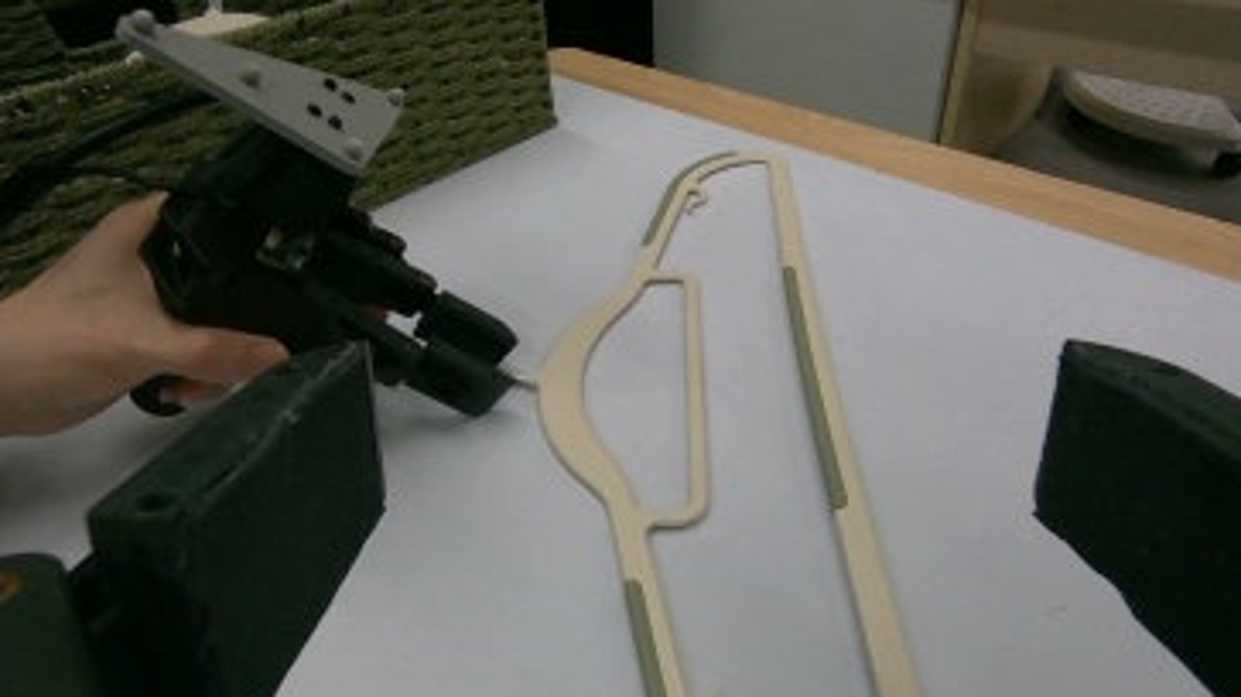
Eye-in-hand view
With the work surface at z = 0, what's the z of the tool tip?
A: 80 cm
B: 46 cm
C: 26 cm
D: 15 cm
D
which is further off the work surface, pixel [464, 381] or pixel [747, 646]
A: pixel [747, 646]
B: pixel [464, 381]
B
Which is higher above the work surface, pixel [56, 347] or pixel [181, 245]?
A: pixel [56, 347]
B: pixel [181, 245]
B
